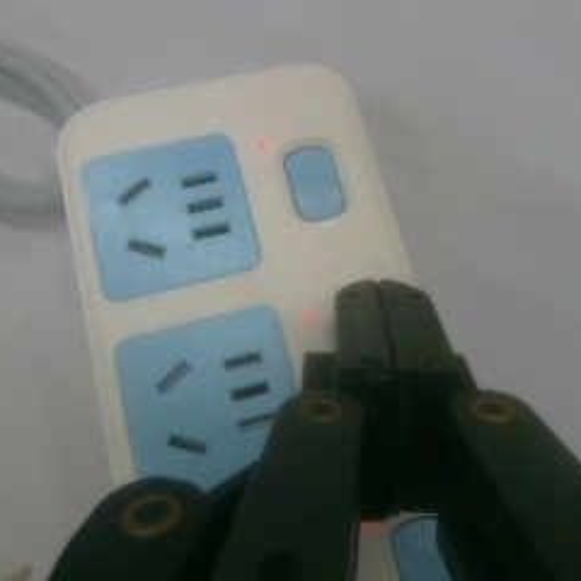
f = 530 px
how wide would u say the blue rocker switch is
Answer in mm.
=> About 11 mm, judging by the image.
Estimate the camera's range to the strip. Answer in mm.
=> Somewhere near 112 mm.
